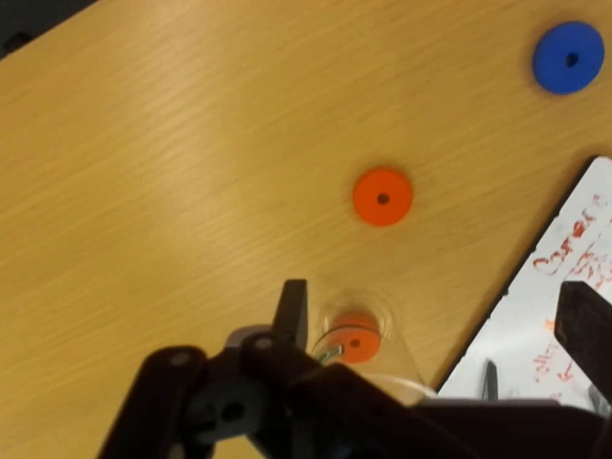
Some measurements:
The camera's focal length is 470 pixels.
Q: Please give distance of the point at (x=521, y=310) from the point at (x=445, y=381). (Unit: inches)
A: 3.1 in
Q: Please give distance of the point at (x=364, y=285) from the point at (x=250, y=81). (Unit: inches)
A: 6.0 in
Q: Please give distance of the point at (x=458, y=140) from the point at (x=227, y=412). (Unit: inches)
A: 8.9 in
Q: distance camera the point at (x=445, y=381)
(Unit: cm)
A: 34.6 cm
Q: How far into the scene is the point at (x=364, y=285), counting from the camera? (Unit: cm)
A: 32.4 cm
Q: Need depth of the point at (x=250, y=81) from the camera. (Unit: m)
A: 0.278 m
